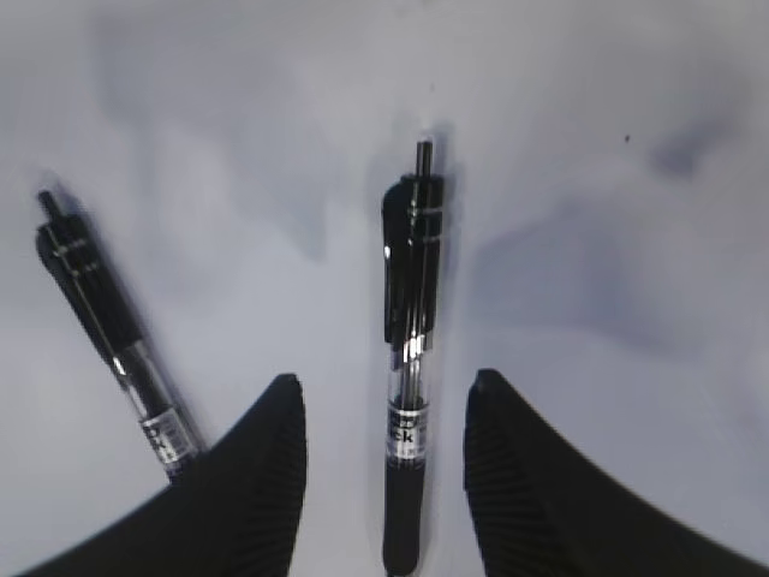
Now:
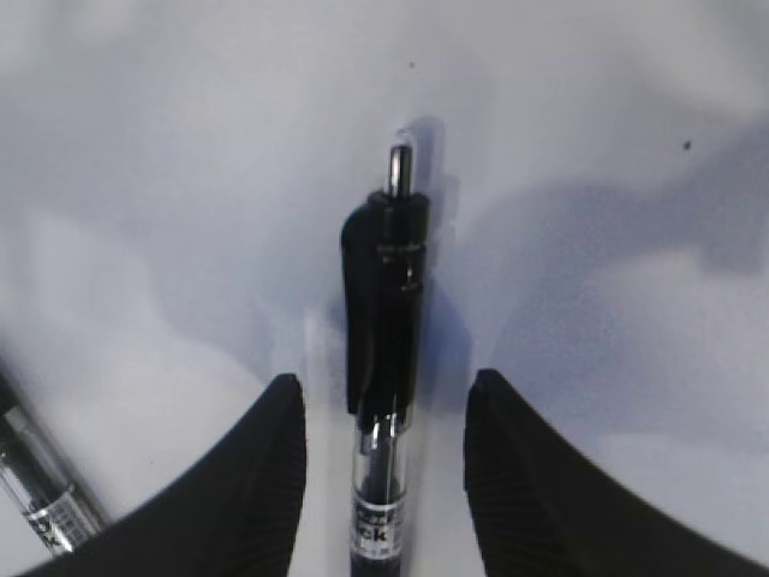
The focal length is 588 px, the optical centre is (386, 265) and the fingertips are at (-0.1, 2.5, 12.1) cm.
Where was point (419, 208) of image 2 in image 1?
[438, 183]
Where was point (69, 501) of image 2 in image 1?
[173, 414]
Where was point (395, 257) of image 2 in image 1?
[420, 217]
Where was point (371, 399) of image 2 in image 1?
[402, 325]
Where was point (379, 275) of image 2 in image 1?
[408, 232]
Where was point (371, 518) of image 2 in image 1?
[401, 422]
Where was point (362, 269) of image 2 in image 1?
[396, 230]
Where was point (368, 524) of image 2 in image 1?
[399, 428]
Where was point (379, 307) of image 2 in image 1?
[407, 254]
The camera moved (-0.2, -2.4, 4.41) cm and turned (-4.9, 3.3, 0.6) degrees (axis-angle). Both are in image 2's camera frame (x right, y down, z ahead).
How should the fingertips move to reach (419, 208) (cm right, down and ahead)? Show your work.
In image 1: (438, 183)
Lens distortion: small
Without the rotation = (438, 183) rotated by (4.9, -3.3, -0.6) degrees = (403, 131)
Shift in y = 131 - 208 = -77 px
Pixels from centre = 131 - 265 = -134 px
Depth = (focal length * move down - pixels from centre * move ahead) / shift = (588 * (-2.4) - (-134) * 4.41) / (-77) = (-1411.2 - (-590.94)) / (-77) = -820.26 / (-77) = 10.7 cm
Right of the camera = (x - centre x) * depth / focal length = (419 - 386) * 10.7 / 588 = 0.6 cm
Down from the camera = (y - centre y) * depth / focal length = (208 - 265) * 10.7 / 588 = -1.0 cm
From the fingertips = (right, down, depth) - fingertips = (0.6, -1.0, 10.7) - (-0.1, 2.5, 12.1) = (0.7, -3.5, -1.4) cm
Is that point where the fingertips would close? no
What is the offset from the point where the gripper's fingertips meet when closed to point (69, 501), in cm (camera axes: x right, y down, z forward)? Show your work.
In image 1: (173, 414)
Lens distortion: small
Without the rotation = (173, 414) rotated by (4.9, -3.3, -0.6) degrees = (139, 367)
Shift in y = 367 - 501 = -134 px
Pixels from centre = 367 - 265 = 102 px
Depth = (focal length * move down - pixels from centre * move ahead) / shift = (588 * (-2.4) - 102 * 4.41) / (-134) = (-1411.2 - 449.82) / (-134) = -1861.02 / (-134) = 13.9 cm
Right of the camera = (x - centre x) * depth / focal length = (69 - 386) * 13.9 / 588 = -7.5 cm
Down from the camera = (y - centre y) * depth / focal length = (501 - 265) * 13.9 / 588 = 5.6 cm
From the fingertips = (right, down, depth) - fingertips = (-7.5, 5.6, 13.9) - (-0.1, 2.5, 12.1) = (-7.4, 3.1, 1.8) cm
Is that point where the fingertips would close? no
